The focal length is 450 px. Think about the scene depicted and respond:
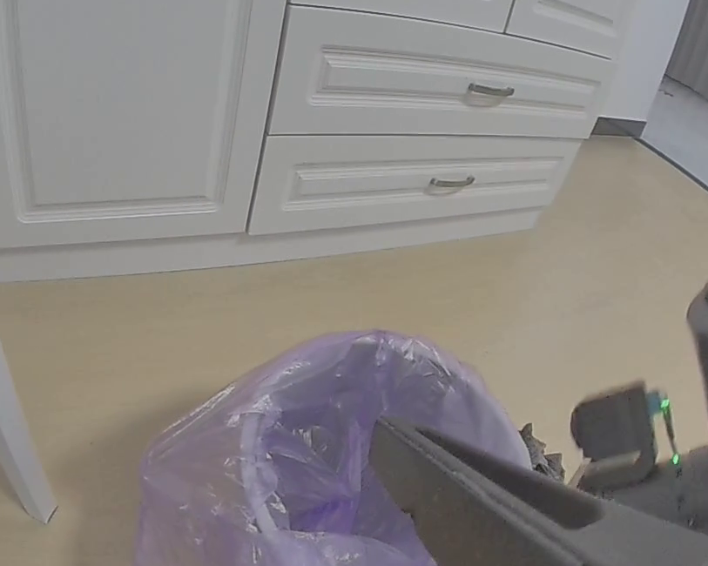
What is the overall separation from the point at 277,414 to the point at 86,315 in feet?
1.357

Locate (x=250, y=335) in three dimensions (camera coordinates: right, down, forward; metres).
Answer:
(-0.152, 0.082, 0.683)

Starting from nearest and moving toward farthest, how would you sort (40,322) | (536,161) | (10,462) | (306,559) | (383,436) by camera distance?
(383,436), (306,559), (10,462), (40,322), (536,161)

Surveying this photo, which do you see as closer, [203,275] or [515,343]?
[203,275]

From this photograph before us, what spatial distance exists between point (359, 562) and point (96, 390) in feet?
1.369

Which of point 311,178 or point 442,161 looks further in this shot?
point 442,161

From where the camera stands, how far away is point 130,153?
52.1 centimetres

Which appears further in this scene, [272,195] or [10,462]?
[272,195]

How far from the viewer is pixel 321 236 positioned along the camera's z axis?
82.8 cm

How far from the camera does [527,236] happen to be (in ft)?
3.878

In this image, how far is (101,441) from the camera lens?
18.75 inches

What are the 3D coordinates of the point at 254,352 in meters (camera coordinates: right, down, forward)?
(-0.140, 0.103, 0.662)

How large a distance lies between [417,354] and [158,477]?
23.8cm

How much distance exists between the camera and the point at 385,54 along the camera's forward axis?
0.610 metres

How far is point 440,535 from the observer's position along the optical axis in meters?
0.083

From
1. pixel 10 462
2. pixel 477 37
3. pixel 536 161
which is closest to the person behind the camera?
pixel 10 462

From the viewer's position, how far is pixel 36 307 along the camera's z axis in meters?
0.564

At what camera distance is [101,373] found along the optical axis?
1.772 feet

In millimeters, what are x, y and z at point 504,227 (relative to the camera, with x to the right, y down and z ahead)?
(363, -122, 1125)

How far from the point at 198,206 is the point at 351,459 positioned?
43.1 centimetres

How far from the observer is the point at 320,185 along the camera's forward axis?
28.65 inches

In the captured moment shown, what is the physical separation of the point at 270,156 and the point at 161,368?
1.123 ft

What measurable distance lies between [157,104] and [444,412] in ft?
1.525
